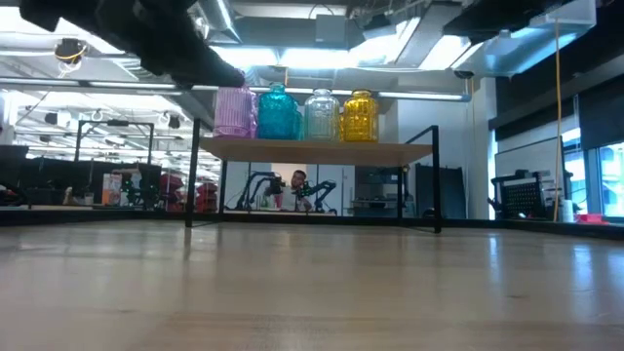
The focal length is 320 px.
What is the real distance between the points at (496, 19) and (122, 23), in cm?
39.1
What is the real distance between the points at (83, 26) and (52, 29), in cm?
5.3
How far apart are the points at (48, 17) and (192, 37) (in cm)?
15.6
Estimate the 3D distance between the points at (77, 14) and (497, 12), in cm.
45.2
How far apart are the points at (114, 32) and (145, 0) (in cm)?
8.4
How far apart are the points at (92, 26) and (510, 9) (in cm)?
44.7
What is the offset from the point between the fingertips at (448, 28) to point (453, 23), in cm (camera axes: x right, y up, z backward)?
0.4, 0.2, 0.8
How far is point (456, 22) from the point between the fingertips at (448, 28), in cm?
1.2
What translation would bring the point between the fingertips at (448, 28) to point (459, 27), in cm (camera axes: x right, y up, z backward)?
1.1, -0.3, 0.8
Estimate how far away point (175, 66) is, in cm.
30.4
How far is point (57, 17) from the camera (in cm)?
33.1
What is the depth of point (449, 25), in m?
0.388
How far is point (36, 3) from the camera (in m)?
0.304
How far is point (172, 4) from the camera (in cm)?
32.8
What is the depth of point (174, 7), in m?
0.333
